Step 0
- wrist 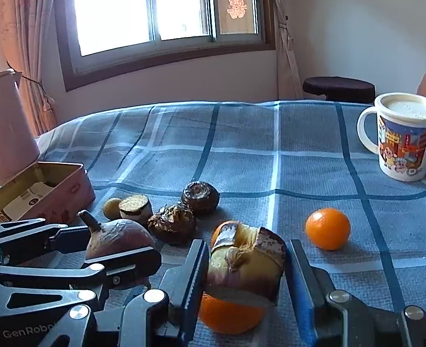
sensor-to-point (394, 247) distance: 18.1 cm
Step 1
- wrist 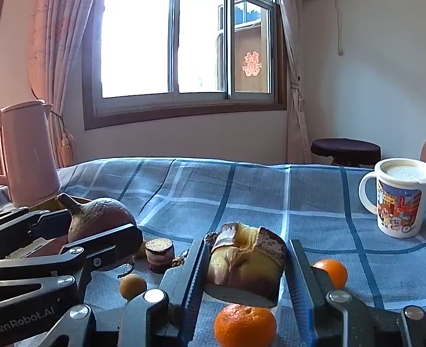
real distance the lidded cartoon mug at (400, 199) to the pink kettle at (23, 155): 69.8 cm
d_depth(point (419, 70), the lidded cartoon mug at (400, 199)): 128.6 cm
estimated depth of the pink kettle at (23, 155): 45.7 cm
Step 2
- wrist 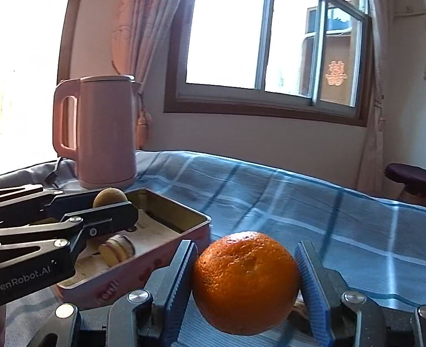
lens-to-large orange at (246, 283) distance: 8.8 cm
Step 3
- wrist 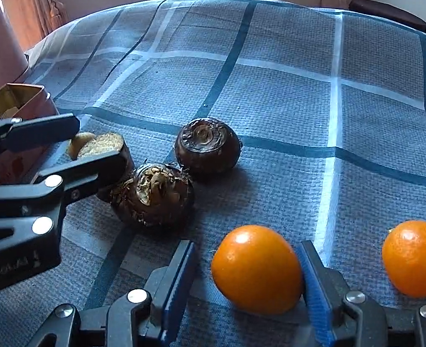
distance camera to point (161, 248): 13.0 cm
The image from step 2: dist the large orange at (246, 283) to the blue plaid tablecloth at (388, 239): 35.0 cm
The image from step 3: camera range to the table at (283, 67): 22.8 cm
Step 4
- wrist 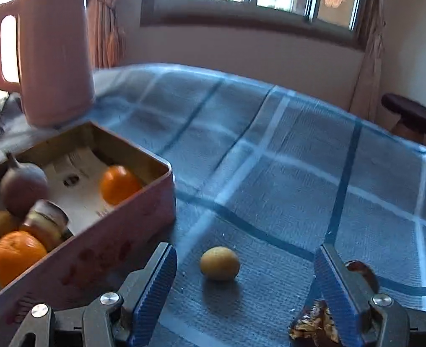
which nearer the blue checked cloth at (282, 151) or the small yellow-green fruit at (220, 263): the small yellow-green fruit
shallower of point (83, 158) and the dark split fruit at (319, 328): the dark split fruit at (319, 328)
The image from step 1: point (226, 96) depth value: 195.6 cm
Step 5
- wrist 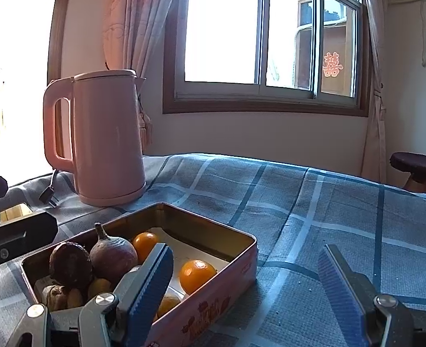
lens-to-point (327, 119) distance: 175.1 cm
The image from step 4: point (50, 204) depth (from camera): 17.3 cm
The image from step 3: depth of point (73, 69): 30.6 cm
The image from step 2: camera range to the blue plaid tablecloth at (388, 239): 31.9 cm
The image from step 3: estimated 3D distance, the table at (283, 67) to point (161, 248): 19.7 cm
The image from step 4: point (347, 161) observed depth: 27.2 cm
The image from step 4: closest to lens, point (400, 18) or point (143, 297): point (143, 297)
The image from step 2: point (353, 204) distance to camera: 38.2 cm
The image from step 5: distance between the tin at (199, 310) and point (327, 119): 186.4 cm
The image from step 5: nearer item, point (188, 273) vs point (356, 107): point (188, 273)
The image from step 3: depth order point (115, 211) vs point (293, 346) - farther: point (115, 211)
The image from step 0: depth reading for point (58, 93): 106.2 cm
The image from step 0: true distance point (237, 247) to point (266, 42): 237.9 cm
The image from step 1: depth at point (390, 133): 191.3 cm
